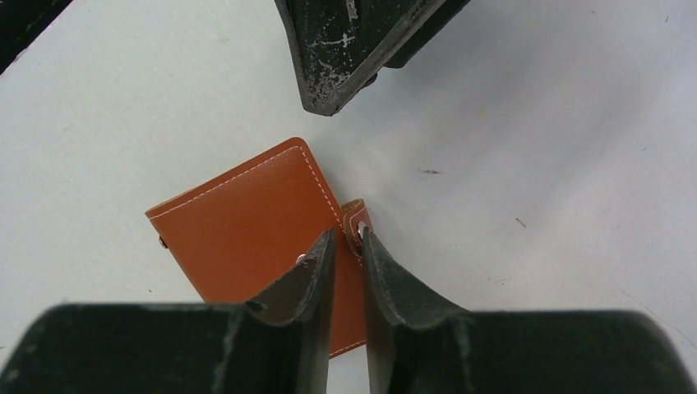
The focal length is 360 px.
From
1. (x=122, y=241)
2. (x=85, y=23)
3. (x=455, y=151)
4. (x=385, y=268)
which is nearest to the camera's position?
(x=385, y=268)

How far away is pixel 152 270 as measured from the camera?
6.68 inches

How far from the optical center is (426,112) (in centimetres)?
18.8

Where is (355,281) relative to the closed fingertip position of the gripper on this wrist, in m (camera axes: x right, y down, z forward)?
(0.003, 0.022, 0.014)

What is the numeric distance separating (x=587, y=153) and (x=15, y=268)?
0.310 metres

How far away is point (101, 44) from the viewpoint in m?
0.146

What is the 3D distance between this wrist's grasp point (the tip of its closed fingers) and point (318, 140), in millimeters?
55

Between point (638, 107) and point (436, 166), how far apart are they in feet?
0.475

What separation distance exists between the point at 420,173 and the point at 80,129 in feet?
0.529

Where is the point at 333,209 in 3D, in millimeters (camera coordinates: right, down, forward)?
(-8, 5, 156)

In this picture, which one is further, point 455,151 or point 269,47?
point 455,151

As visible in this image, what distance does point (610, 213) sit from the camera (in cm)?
23.6

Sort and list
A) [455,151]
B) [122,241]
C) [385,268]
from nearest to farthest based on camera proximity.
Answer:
1. [385,268]
2. [122,241]
3. [455,151]

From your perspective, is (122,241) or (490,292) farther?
(490,292)

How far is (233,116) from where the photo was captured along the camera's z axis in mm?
165

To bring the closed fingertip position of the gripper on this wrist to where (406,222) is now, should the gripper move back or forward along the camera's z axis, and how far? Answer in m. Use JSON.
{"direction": "forward", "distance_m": 0.049}

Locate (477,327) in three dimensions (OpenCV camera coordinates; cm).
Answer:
(1.1, 1.2, 3.2)

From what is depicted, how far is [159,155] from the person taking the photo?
0.160 meters

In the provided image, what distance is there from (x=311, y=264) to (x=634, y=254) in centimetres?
26.1

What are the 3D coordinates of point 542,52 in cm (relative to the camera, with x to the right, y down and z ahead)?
(10.8, -8.2, 19.9)

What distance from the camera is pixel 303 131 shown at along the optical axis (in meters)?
0.174

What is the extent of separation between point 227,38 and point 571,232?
233mm

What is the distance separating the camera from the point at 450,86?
18.9 centimetres

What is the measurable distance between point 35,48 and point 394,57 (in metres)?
0.146

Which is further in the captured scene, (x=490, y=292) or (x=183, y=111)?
(x=490, y=292)

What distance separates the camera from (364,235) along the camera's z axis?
136mm

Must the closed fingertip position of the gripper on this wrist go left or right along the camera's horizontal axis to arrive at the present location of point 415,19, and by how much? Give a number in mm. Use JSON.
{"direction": "right", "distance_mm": 17}
